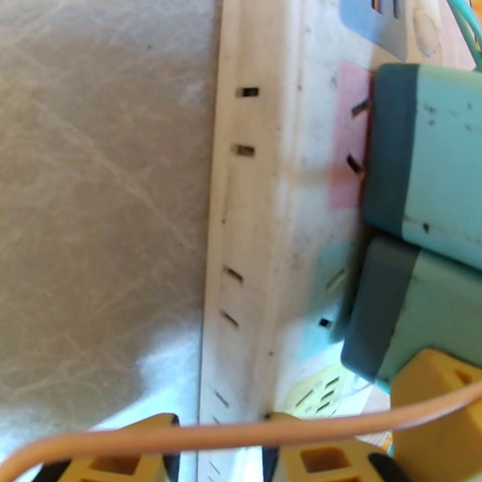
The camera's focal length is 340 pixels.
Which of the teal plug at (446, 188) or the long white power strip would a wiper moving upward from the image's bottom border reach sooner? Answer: the teal plug
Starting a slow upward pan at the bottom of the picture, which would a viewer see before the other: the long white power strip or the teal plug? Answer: the teal plug
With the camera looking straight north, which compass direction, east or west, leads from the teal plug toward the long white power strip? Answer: west
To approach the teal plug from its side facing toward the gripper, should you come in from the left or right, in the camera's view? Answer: left
